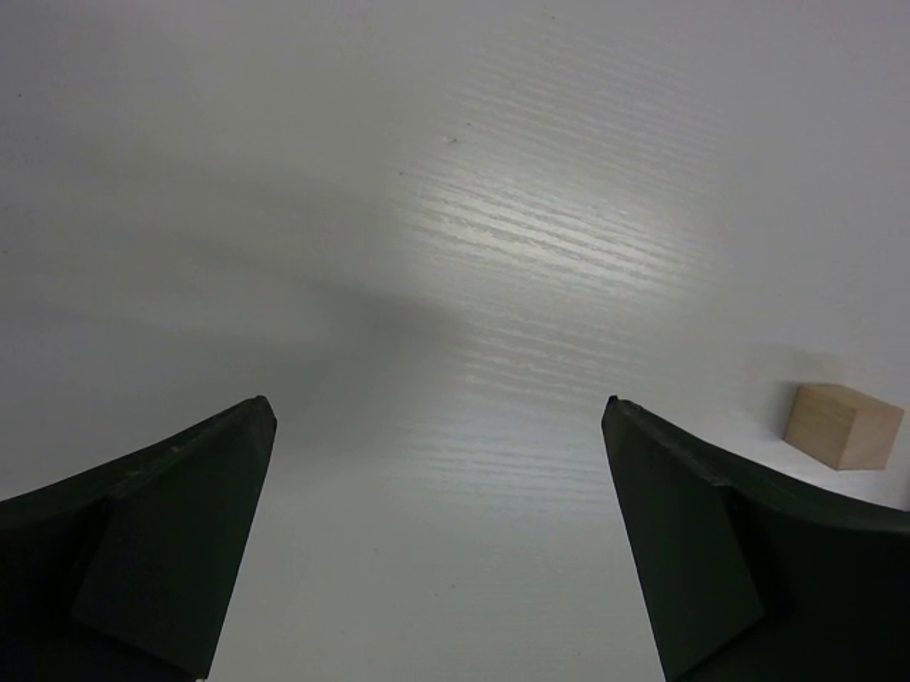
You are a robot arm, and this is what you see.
Operator: From the wrist camera view, how far is the small light tan wooden cube from the fingertips?
[A] 19.5 cm [B] 9.0 cm
Robot: [A] 19.5 cm
